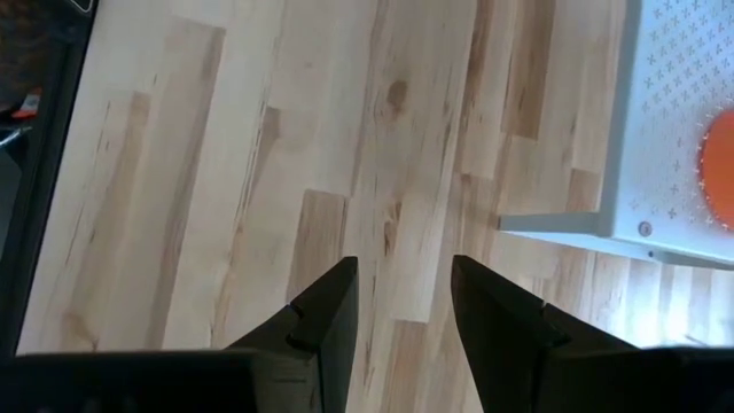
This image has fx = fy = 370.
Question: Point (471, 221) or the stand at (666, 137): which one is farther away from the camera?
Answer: Point (471, 221).

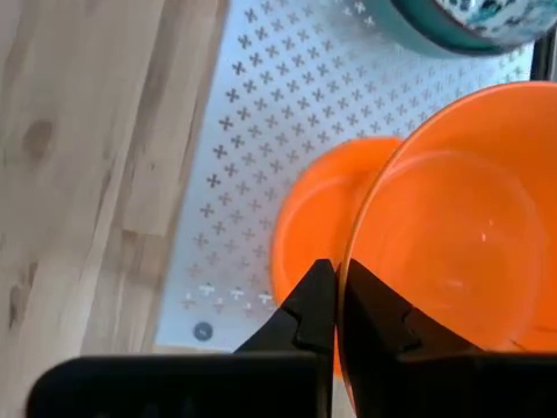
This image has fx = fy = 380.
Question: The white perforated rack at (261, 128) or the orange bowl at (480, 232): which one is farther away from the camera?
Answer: The white perforated rack.

